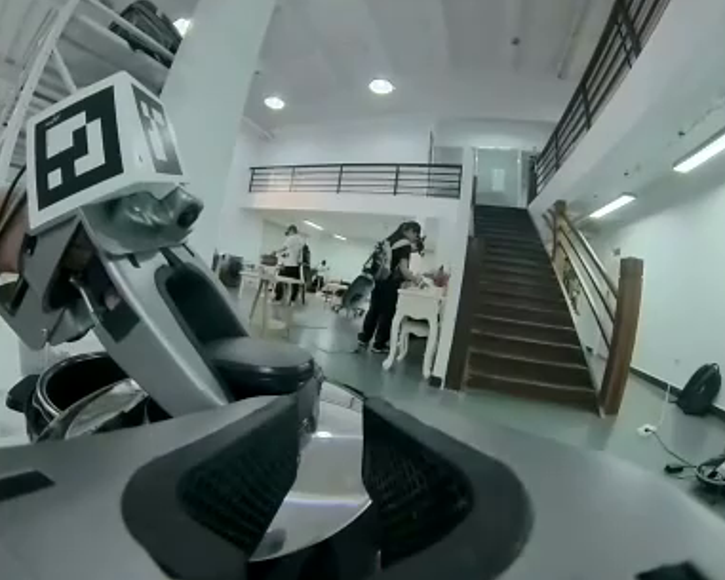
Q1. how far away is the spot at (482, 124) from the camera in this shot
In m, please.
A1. 6.06 m

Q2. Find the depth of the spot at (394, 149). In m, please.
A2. 6.59 m

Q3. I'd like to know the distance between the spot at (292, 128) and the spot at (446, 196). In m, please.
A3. 4.59 m

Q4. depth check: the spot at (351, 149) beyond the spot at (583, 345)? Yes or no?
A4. yes

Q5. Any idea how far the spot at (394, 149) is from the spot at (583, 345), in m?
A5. 5.84 m

